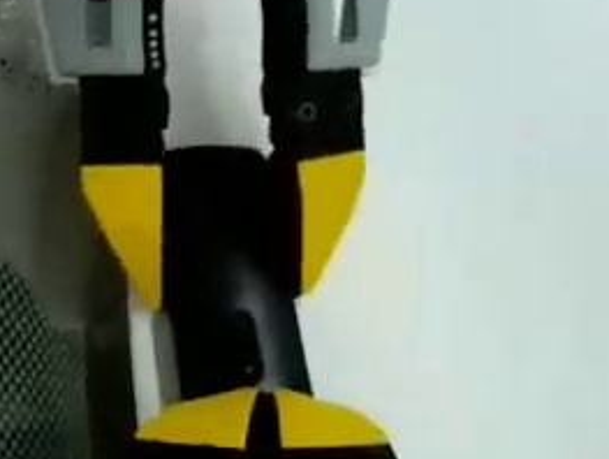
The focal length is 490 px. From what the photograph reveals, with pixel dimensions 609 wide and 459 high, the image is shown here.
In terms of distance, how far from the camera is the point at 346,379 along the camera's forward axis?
0.158 m

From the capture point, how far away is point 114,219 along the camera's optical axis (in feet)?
0.400

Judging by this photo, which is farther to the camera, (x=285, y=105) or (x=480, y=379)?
(x=480, y=379)

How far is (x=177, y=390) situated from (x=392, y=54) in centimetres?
17.1

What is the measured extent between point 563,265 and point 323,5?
156 millimetres

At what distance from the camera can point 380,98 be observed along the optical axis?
20.5cm

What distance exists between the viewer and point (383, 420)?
15.5 cm

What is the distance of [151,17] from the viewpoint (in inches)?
4.26

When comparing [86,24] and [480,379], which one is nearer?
[86,24]

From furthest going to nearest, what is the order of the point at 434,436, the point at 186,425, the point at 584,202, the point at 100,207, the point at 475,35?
the point at 475,35 > the point at 584,202 > the point at 434,436 > the point at 100,207 > the point at 186,425

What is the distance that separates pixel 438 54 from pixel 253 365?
172mm

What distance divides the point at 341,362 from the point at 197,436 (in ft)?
0.261

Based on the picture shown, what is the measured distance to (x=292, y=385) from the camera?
14.0 cm

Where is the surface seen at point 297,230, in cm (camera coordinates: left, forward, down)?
(0.2, 14.3, 0.0)

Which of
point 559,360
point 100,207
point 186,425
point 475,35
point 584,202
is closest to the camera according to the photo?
point 186,425

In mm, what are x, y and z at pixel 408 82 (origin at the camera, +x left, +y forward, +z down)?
(-48, 213, -66)

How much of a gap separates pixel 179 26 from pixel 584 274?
213mm

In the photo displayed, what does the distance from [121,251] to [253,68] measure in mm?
103

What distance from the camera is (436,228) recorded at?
18.7 centimetres

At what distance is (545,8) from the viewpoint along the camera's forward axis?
0.890 feet

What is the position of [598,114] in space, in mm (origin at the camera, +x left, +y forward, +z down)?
(-172, 242, -58)

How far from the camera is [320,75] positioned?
0.123 meters
